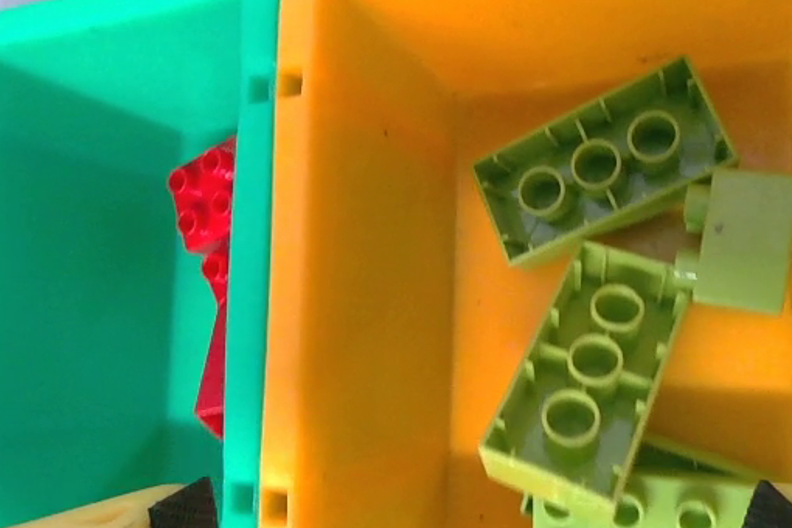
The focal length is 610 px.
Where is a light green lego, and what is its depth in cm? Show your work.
Location: (744, 215)
Endpoints: (728, 306), (746, 172)
Apparent span = √((746 − 728)² + (306 − 172)²) = 135 px
Actual span ≈ 3.1 cm
Depth = focal length × actual span ÷ apparent span = 610 × 3.1 ÷ 135 = 14.0 cm
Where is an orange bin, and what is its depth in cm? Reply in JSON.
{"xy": [444, 28], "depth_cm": 15.8}
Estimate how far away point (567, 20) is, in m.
0.15
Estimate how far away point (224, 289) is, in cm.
20.8
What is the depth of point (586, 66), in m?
0.17
